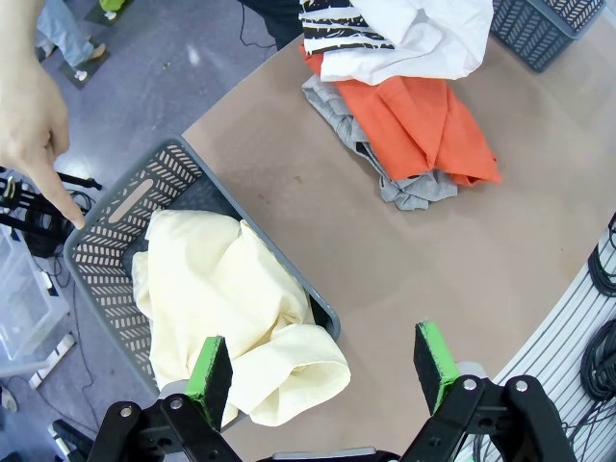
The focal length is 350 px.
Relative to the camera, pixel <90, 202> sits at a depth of 148.5 centimetres.
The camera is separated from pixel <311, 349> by 30.9 centimetres.
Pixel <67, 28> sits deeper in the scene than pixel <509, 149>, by 80.4 centimetres.
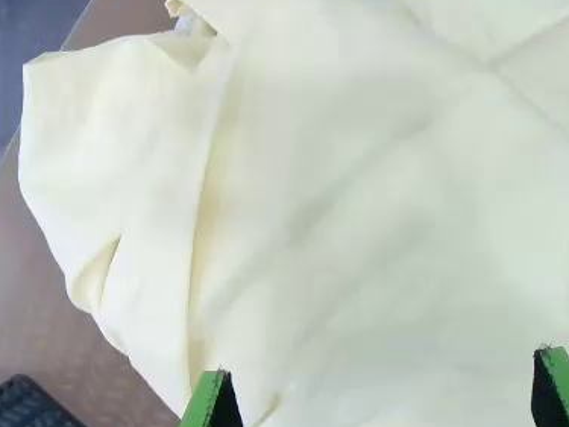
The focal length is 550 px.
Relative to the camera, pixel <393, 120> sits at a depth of 15.7 centimetres.
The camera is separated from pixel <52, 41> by 125.3 centimetres.
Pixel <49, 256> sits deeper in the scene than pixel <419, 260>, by 19.1 centimetres.
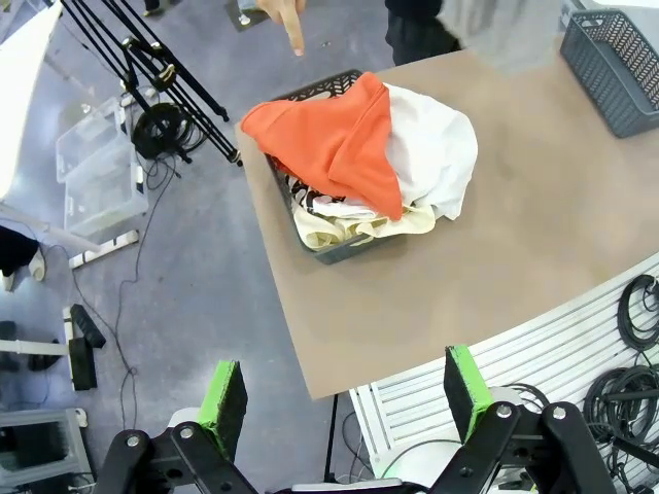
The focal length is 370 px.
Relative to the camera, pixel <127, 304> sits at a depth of 168.0 centimetres.
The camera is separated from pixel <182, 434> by 9.1 centimetres.
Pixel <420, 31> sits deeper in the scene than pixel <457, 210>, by 29.6 centimetres.
